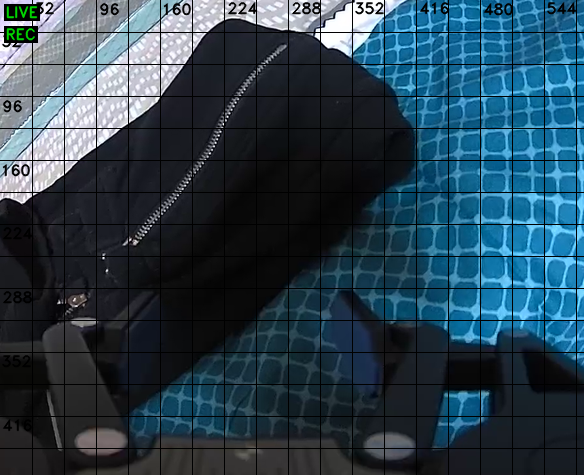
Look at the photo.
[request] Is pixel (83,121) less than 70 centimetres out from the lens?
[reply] yes
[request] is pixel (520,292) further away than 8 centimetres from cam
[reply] yes
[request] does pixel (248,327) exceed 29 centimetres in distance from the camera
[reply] no
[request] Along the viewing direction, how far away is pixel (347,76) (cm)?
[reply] 23.6
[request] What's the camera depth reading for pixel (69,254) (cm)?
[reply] 29.8
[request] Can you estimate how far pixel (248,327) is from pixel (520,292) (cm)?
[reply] 12.3
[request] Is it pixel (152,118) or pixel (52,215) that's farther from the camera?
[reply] pixel (52,215)
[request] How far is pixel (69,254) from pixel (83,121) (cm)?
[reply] 23.5
